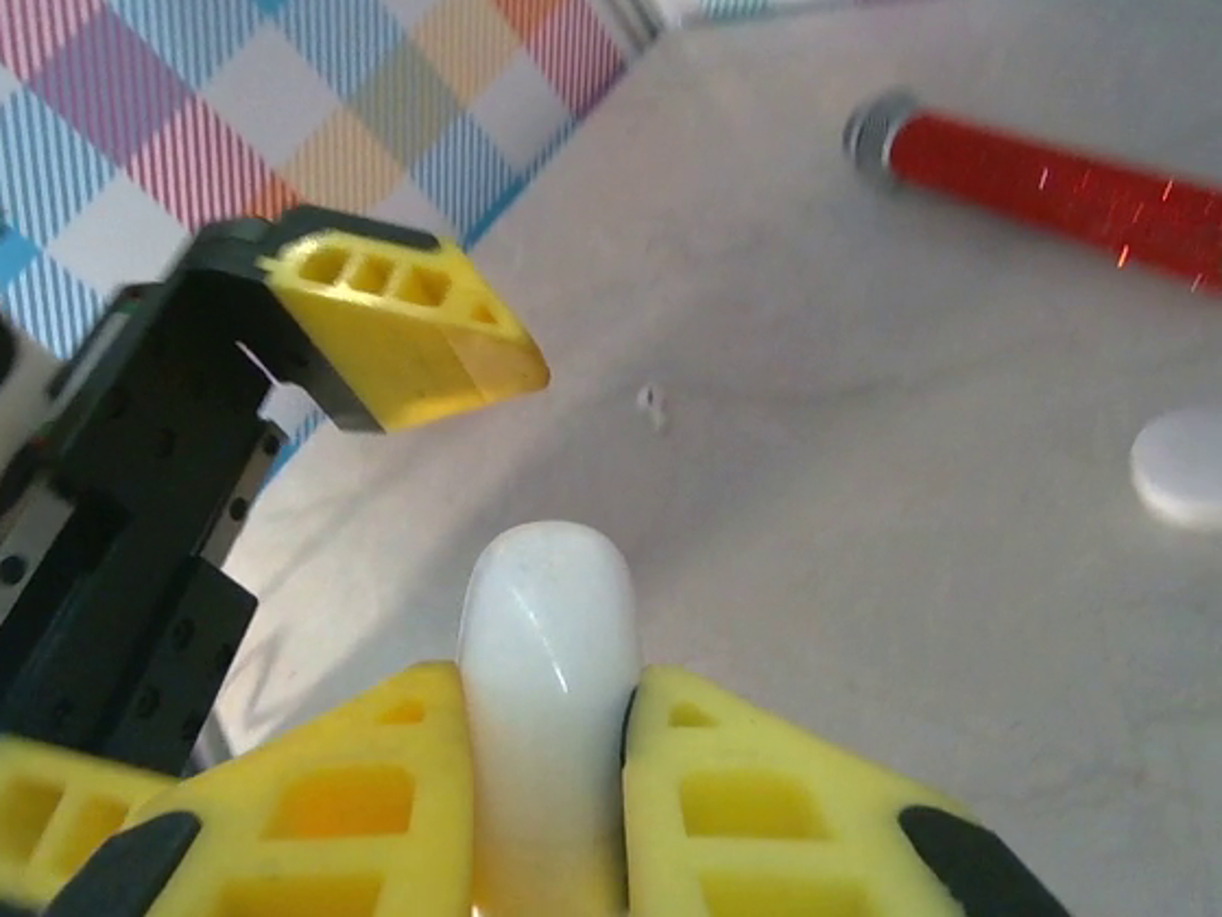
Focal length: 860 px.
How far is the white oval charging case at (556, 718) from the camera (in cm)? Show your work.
Physical size ~ 1.4 cm
Endpoints: (470, 718), (625, 718)
Size in the image = 625 - 470 = 155 px
Distance from the camera = focal length * physical size / size in the image = 860 * 1.4 / 155 = 7.8 cm
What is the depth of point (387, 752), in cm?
7.2
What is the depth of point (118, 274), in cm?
69.9
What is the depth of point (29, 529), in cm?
16.7
